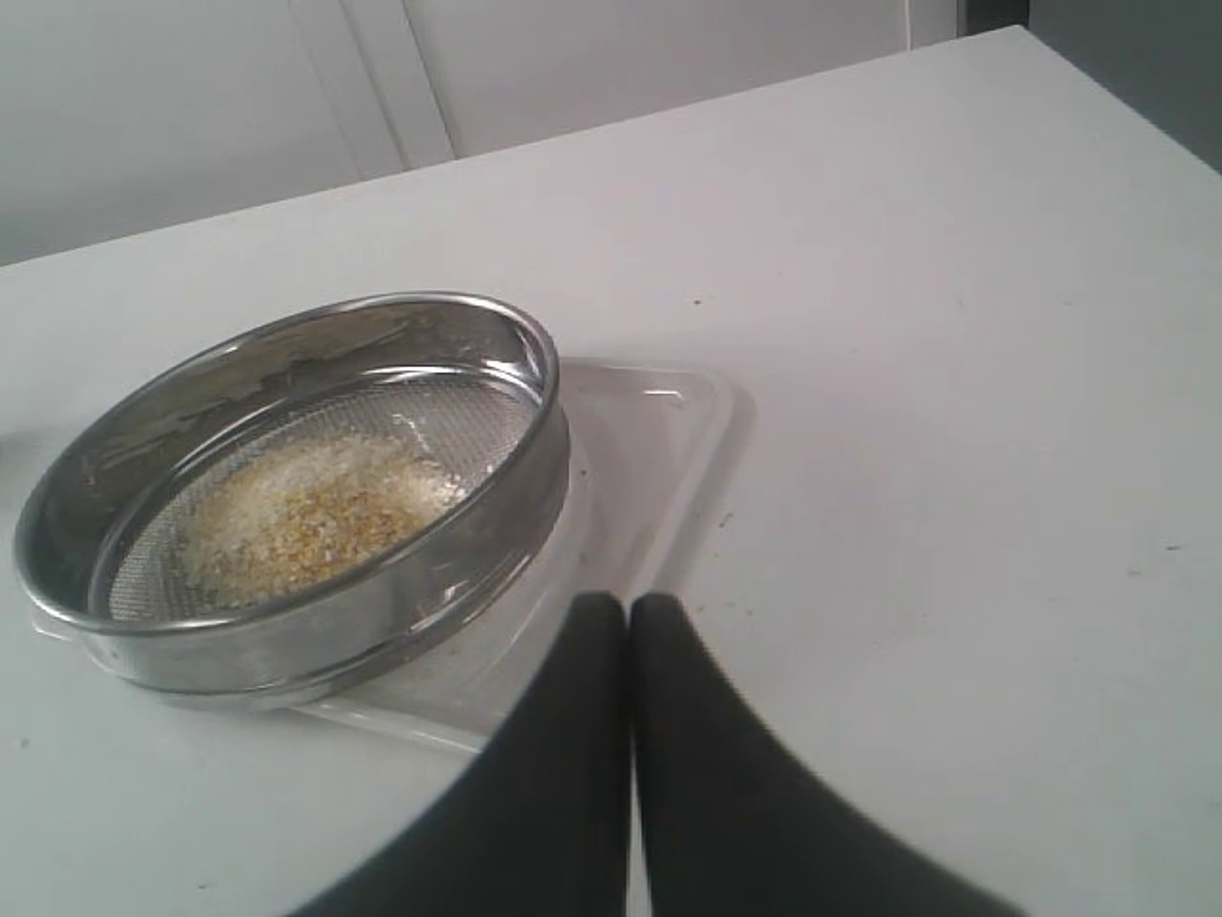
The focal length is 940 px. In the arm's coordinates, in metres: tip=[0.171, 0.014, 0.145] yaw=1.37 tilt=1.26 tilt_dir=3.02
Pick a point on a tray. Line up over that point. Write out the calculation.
Tray: at (648, 459)
Spot straight below the gripper: below the picture
Gap right in the picture ≈ -0.015 m
Gap up in the picture ≈ 0.211 m
Picture right, in the arm's axes = (cos(yaw), sin(yaw)) = (cos(1.37), sin(1.37)) = (0.199, 0.980)
Picture up, in the arm's axes = (-sin(yaw), cos(yaw)) = (-0.980, 0.199)
Move = gap right × picture right + gap up × picture up = -0.015 × (0.199, 0.980) + 0.211 × (-0.980, 0.199) = (-0.210, 0.027) m
New position = tip + move = (0.171, 0.014) + (-0.210, 0.027) = (-0.039, 0.041) m
Length of the move = √((-0.210)² + 0.027²) = 0.212 m
Lined up before the move (within 0.02 m)? 0.212 ≥ 0.02, so no
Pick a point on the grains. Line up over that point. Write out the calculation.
Grains: at (308, 501)
Spot straight below the gripper: below the picture
Gap right in the picture ≈ -0.142 m
Gap up in the picture ≈ 0.188 m
Picture right, in the arm's axes = (cos(yaw), sin(yaw)) = (cos(1.37), sin(1.37)) = (0.199, 0.980)
Picture up, in the arm's axes = (-sin(yaw), cos(yaw)) = (-0.980, 0.199)
Move = gap right × picture right + gap up × picture up = -0.142 × (0.199, 0.980) + 0.188 × (-0.980, 0.199) = (-0.212, -0.102) m
New position = tip + move = (0.171, 0.014) + (-0.212, -0.102) = (-0.041, -0.088) m
Length of the move = √((-0.212)² + (-0.102)²) = 0.235 m
Lined up before the move (within 0.02 m)? 0.235 ≥ 0.02, so no
